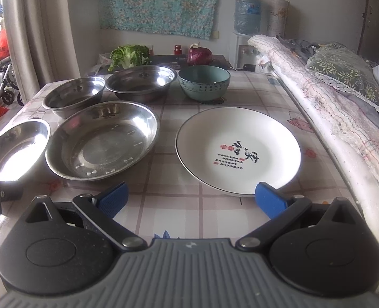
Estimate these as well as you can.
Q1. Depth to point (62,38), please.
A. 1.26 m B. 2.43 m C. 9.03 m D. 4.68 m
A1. A. 1.26 m

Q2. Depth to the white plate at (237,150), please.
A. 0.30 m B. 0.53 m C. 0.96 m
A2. A. 0.30 m

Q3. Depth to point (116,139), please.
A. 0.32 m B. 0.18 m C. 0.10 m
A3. A. 0.32 m

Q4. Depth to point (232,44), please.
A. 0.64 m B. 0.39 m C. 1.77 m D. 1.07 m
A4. C. 1.77 m

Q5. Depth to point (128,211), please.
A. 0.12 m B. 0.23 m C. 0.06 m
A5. B. 0.23 m

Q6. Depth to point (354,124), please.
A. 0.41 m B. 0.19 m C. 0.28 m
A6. C. 0.28 m

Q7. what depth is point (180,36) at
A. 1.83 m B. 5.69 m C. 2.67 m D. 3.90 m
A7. A. 1.83 m

